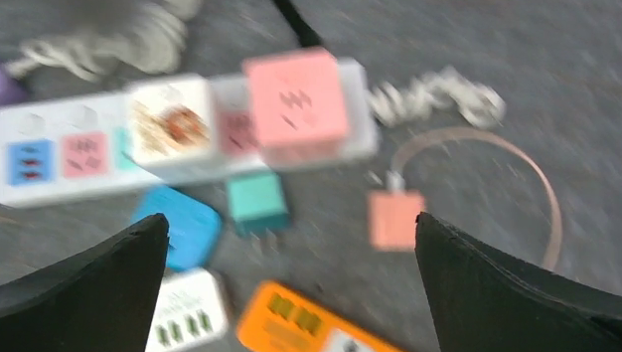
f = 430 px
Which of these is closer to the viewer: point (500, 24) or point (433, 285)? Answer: point (433, 285)
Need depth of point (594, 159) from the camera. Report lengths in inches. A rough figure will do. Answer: 15 in
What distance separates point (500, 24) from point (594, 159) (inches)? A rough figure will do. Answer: 6 in
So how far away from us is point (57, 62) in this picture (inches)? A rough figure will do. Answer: 13 in
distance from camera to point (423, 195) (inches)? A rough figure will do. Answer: 14 in
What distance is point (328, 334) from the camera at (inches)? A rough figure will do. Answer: 12 in
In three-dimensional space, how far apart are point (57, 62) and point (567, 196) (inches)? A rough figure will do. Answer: 17 in
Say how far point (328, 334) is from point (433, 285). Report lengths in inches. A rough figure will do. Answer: 8 in
